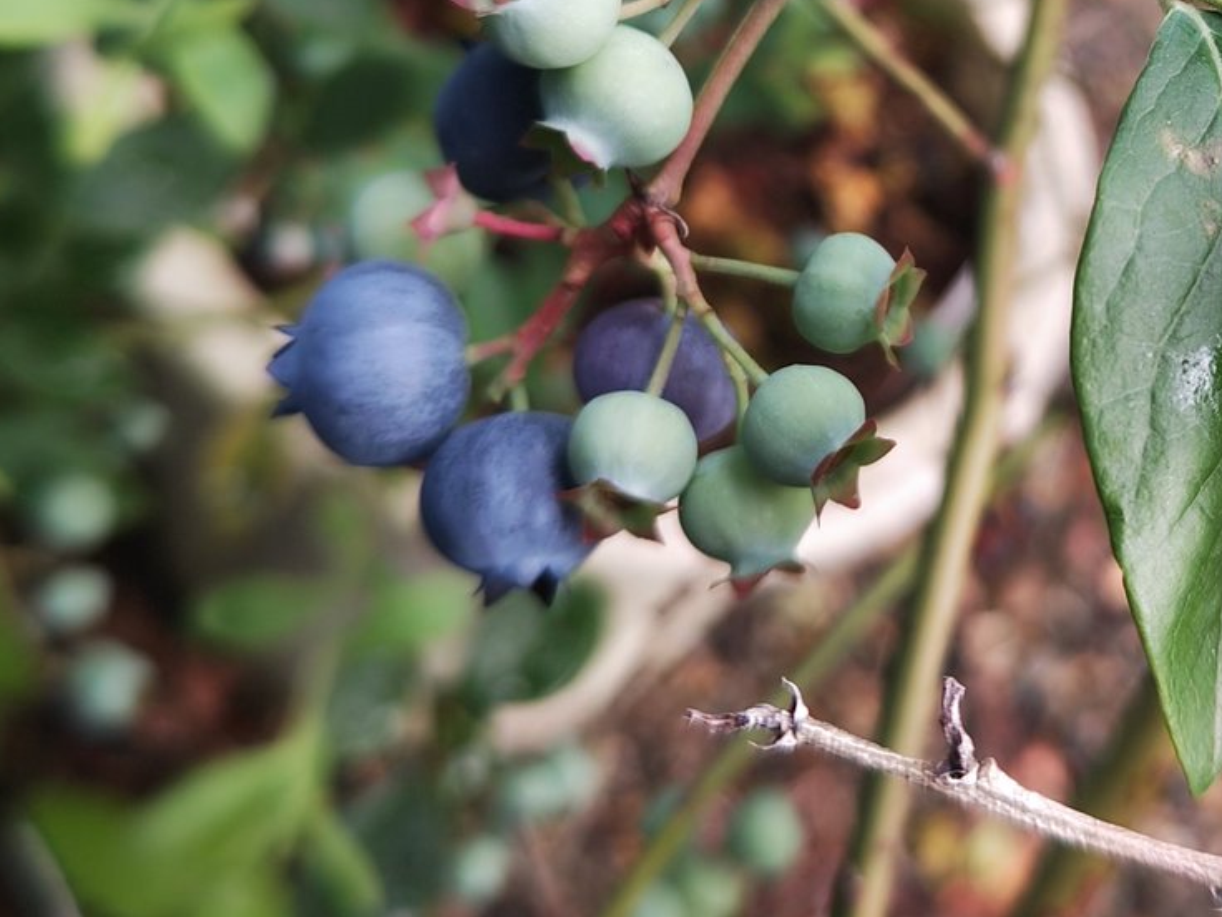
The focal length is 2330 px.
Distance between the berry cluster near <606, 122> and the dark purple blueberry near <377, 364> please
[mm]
23 millimeters.
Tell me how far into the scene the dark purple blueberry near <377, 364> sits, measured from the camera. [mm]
150 millimeters.
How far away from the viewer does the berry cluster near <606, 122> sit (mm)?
144 millimeters.
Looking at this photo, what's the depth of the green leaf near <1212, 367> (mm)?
138 millimeters.
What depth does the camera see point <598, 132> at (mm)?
144 millimeters.
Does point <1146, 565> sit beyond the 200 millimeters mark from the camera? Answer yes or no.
No.
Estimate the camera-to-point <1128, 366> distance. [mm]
137 millimeters.
